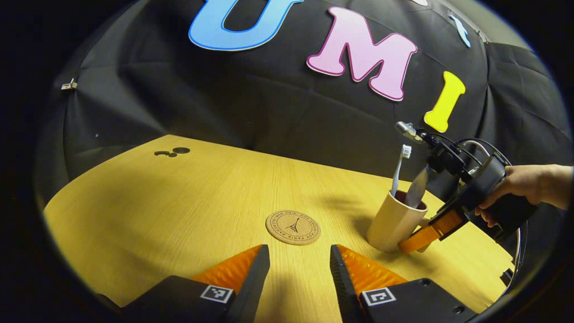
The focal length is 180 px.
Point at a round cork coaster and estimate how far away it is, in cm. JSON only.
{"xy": [293, 227], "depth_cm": 27.3}
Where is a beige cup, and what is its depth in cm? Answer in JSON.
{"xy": [394, 222], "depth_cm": 24.5}
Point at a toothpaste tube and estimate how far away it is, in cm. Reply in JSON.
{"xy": [418, 186], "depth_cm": 25.0}
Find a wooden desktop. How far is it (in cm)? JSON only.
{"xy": [169, 208], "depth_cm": 21.7}
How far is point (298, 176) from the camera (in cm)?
50.0
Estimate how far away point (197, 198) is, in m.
0.271
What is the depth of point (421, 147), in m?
0.651
